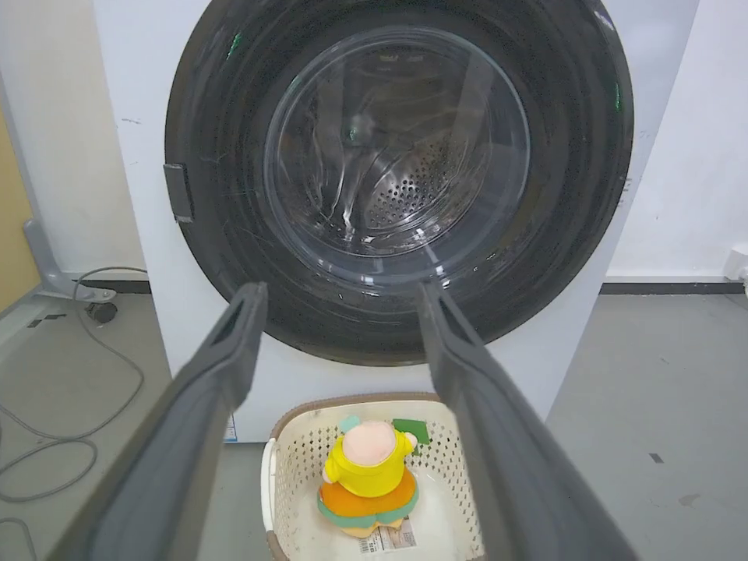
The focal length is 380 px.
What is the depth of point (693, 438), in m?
0.70
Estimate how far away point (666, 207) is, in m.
1.03
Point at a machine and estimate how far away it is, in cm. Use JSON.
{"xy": [379, 146], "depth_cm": 46.9}
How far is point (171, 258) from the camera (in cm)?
47.7
